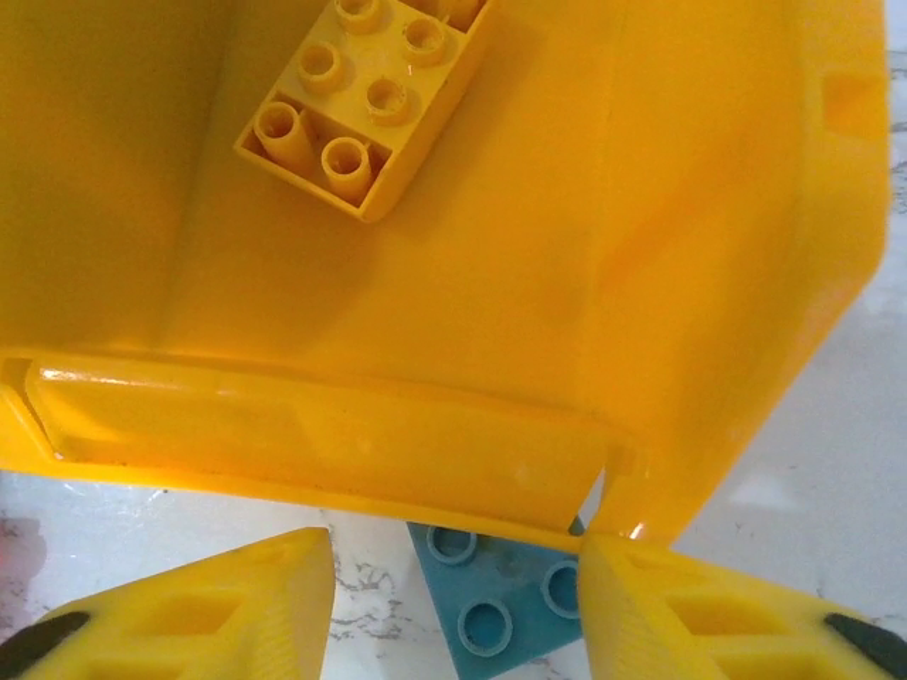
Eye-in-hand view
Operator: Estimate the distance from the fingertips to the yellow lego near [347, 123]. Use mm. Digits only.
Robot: 92
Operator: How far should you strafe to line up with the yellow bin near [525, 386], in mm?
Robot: right: 15
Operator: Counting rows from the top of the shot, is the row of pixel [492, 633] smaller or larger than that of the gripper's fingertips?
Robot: larger
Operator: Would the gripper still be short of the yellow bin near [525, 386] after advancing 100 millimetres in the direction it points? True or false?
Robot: false
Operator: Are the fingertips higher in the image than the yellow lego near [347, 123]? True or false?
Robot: false
